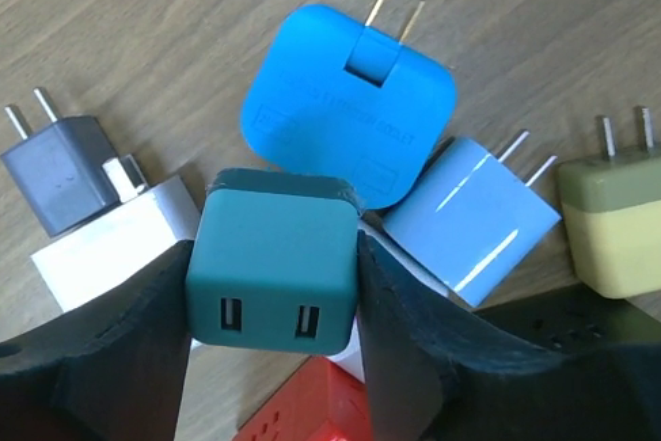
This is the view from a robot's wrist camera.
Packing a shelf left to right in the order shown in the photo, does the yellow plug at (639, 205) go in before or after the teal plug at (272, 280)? After.
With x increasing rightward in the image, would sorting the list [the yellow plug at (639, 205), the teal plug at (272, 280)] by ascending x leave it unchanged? No.
